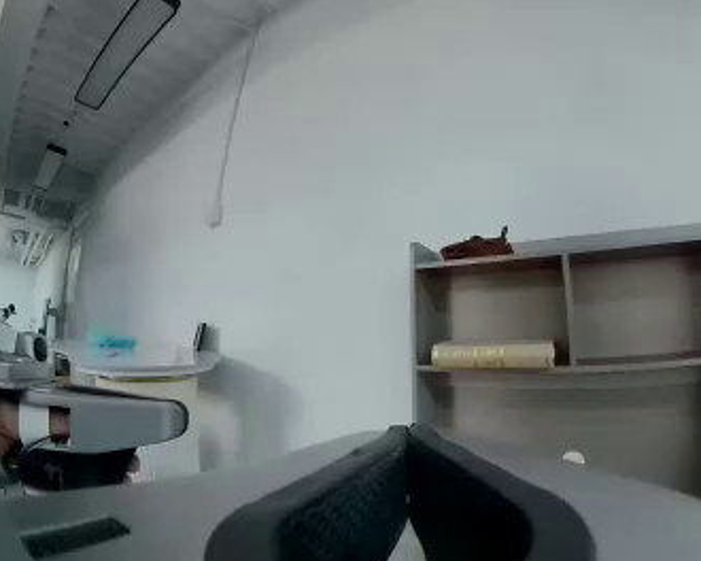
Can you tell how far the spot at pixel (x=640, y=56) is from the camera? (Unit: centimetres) 49.6 centimeters.
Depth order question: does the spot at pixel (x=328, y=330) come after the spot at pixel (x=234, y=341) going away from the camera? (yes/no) No.
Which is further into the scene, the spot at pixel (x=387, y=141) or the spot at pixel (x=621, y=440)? The spot at pixel (x=387, y=141).
